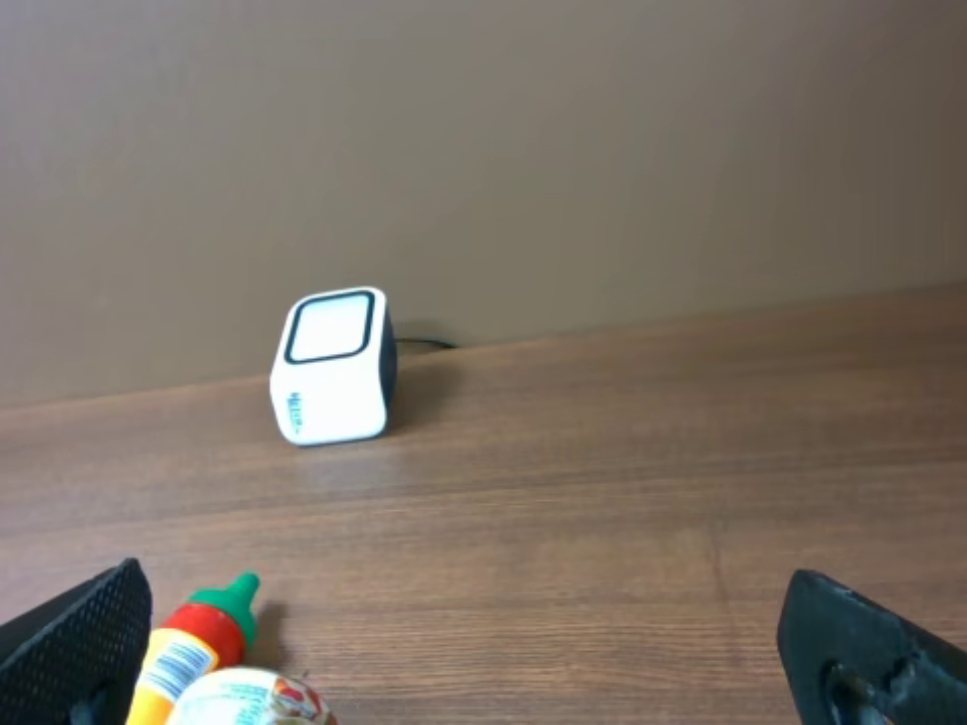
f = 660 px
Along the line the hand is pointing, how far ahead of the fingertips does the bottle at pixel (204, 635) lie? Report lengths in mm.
154 mm
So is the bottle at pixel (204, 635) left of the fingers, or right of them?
left
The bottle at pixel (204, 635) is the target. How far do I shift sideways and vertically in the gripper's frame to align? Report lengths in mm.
left 125 mm, then down 176 mm
